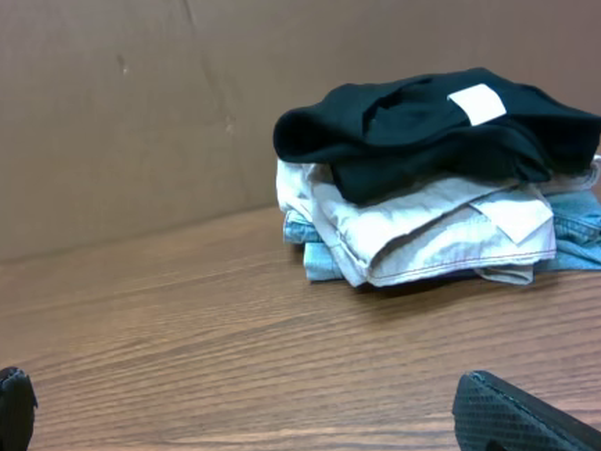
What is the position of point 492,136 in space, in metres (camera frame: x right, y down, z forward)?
(0.137, -0.064, 0.344)

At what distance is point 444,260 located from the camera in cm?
36.8

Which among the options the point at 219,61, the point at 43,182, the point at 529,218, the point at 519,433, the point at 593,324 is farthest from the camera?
the point at 43,182

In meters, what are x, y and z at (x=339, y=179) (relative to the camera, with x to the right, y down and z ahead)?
(0.031, -0.038, 0.380)

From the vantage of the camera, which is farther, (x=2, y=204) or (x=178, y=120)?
(x=2, y=204)

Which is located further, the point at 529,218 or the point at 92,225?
the point at 92,225

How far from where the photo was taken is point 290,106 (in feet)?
1.882

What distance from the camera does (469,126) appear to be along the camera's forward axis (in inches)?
13.52

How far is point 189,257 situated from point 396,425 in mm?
348

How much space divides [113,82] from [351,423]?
0.478 m

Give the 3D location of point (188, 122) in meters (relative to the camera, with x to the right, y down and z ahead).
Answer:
(-0.148, -0.135, 0.577)

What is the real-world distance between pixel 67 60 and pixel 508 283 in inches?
21.28

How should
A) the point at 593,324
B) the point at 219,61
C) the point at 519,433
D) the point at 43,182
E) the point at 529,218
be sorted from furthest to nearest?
the point at 43,182 → the point at 219,61 → the point at 529,218 → the point at 593,324 → the point at 519,433

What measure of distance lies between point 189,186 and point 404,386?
415 mm

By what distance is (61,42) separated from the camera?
1.692 feet

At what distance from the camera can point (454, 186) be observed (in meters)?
0.383

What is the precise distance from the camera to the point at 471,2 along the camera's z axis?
1.724ft

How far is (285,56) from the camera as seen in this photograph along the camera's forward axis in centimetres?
54.3

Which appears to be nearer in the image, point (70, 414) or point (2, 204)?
point (70, 414)

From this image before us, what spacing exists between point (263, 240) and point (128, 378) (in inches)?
9.22

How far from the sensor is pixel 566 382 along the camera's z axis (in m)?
0.298

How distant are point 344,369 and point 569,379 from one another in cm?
14.1

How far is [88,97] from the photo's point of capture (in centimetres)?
55.2
